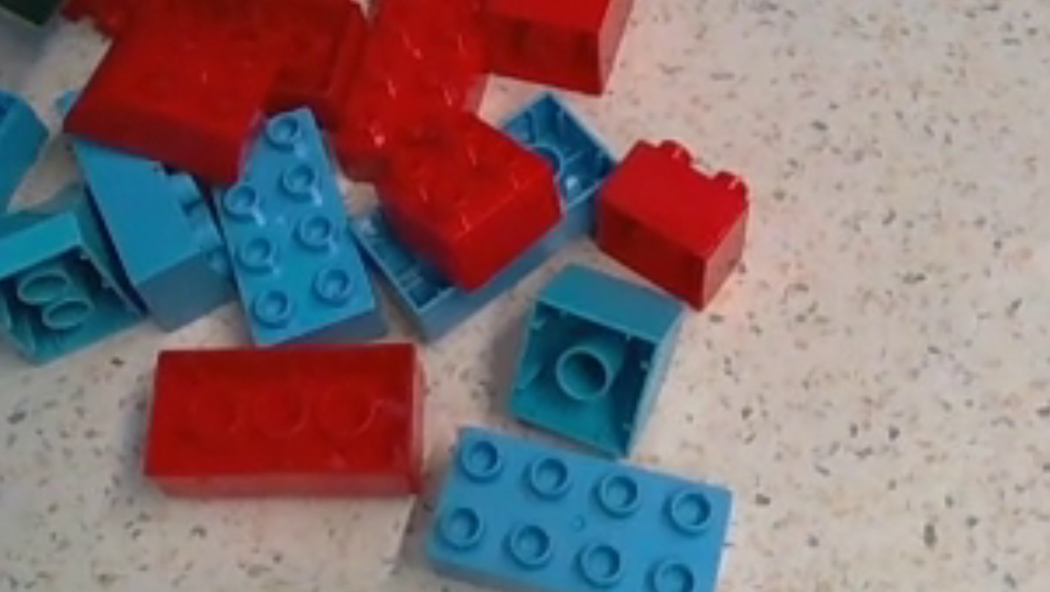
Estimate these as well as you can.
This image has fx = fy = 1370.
Which side of the light blue lego at x=610, y=541 would I tap, right or left as seen in the image, to move it farther from the red lego at x=306, y=418?
=> left
With scissors working down from the picture's top, which of the light blue lego at x=610, y=541 or the red lego at x=306, y=418 do they reach first?
=> the red lego
If motion from the light blue lego at x=610, y=541's position to the red lego at x=306, y=418's position continued one more equal step, would it end up to the right or left of the red lego at x=306, y=418?
=> left
If this picture were rotated 90 degrees clockwise, which of the red lego at x=306, y=418 or the light blue lego at x=610, y=541 would be further left?
=> the light blue lego
